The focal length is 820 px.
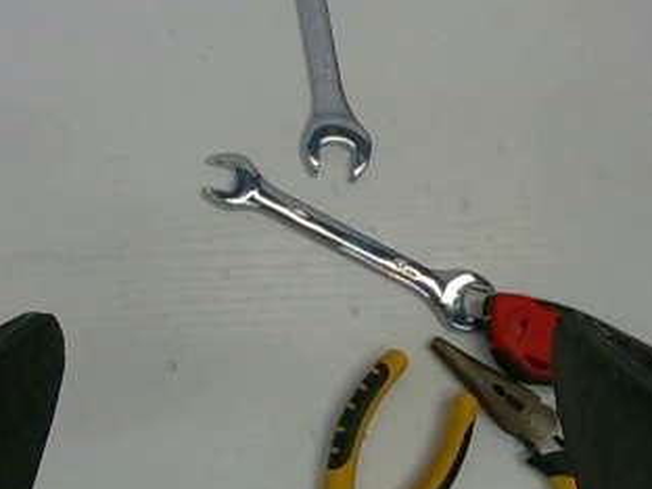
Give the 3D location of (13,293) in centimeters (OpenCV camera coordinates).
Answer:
(-12.8, 2.0, 33.5)

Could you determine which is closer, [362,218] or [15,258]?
[15,258]

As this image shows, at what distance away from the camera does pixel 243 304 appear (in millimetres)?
358

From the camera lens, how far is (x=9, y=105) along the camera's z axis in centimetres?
35.1

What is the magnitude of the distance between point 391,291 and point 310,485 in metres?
0.093

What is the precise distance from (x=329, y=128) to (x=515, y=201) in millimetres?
99

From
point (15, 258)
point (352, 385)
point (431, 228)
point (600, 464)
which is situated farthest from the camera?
point (431, 228)

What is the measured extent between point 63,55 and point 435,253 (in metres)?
0.191

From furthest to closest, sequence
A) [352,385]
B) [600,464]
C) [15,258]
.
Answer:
[352,385] > [15,258] > [600,464]

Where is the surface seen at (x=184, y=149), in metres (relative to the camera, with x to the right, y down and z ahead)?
(-0.063, -0.042, 0.366)

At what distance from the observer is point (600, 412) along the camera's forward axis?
0.122 meters

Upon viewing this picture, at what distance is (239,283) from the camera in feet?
1.178

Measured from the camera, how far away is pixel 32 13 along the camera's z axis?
363 millimetres

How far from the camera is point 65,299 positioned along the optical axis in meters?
0.340

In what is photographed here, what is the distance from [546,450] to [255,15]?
0.796ft

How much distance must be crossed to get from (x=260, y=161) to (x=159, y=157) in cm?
4.5

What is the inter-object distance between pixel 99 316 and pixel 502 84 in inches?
8.93

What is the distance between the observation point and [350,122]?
386 mm

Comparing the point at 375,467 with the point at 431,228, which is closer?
the point at 375,467

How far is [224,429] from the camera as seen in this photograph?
0.344 metres

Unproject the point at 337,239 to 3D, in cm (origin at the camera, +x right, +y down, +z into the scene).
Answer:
(0.5, -0.2, 37.2)

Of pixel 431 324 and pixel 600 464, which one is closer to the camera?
pixel 600 464

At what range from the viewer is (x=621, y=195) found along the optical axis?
417 mm
